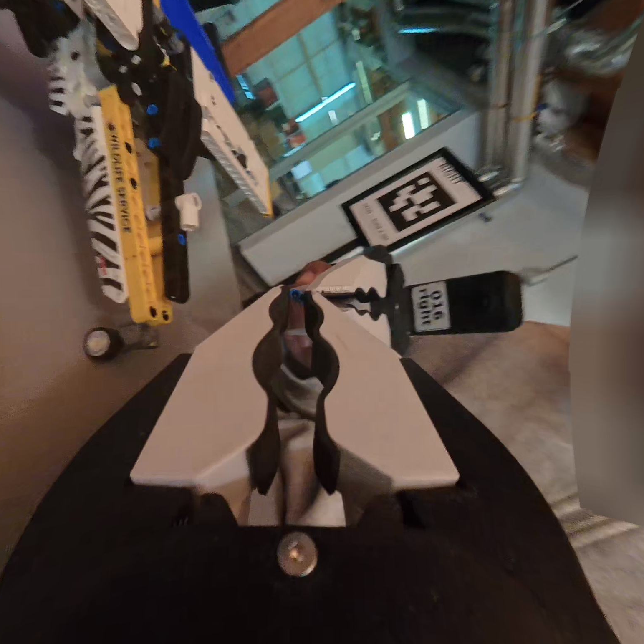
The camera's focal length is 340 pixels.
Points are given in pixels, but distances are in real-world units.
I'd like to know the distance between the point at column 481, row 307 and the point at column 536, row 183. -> 11.8 feet.
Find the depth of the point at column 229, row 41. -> 7.5 feet.
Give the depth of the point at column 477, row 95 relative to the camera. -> 10.0 feet.
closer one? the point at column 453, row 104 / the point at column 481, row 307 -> The point at column 481, row 307.
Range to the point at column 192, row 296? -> 0.9 feet.
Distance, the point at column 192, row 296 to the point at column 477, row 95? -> 12.1 feet.
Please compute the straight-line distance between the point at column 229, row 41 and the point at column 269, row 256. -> 5.5 feet.
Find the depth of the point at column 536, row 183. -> 10.3 feet.
